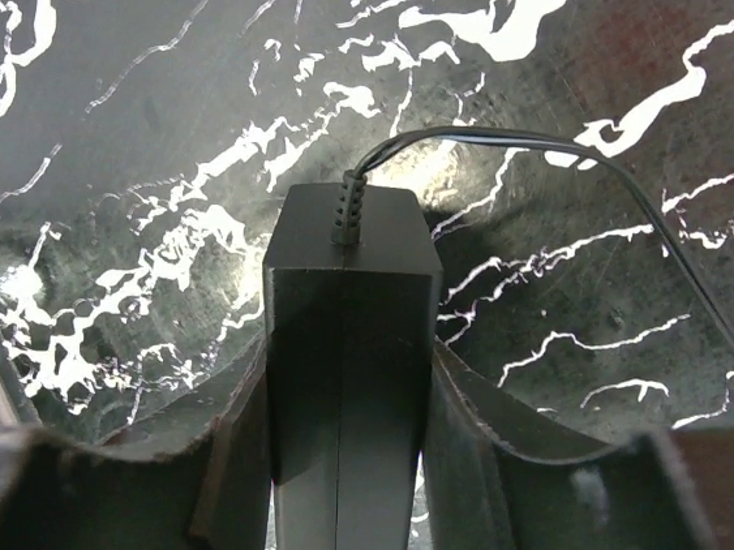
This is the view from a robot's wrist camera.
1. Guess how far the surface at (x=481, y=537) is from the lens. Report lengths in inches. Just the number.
2.6
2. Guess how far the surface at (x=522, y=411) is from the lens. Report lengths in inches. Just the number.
3.4
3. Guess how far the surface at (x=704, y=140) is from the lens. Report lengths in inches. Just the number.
6.4
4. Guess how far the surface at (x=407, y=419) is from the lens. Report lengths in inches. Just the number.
4.7
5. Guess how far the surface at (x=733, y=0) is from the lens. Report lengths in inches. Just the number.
6.2
